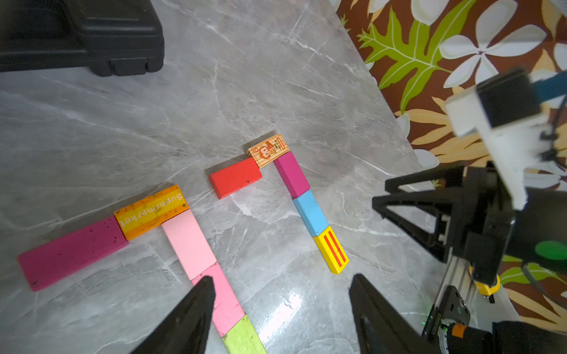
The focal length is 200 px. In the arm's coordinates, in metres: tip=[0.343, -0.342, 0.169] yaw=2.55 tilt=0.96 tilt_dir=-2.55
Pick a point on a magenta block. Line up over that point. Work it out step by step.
Magenta block: at (72, 252)
Spot straight below the gripper: (218, 274)
Offset right in the image ~ -0.119 m
Offset up in the image ~ 0.018 m
Image right, in the arm's axes = (cos(yaw), sin(yaw)) = (cos(2.55), sin(2.55)) = (-0.830, 0.558)
Image up, in the arm's axes = (-sin(yaw), cos(yaw)) = (-0.558, -0.830)
Move = offset right * image right + offset up * image up = -0.119 * (-0.830, 0.558) + 0.018 * (-0.558, -0.830) = (0.089, -0.081) m
New position = tip + move = (0.343, -0.342) + (0.089, -0.081) = (0.432, -0.423) m
Distance to move = sqrt(0.089**2 + (-0.081)**2) = 0.120 m
Lined up before the move (within 0.02 m)? 0.120 >= 0.02, so no
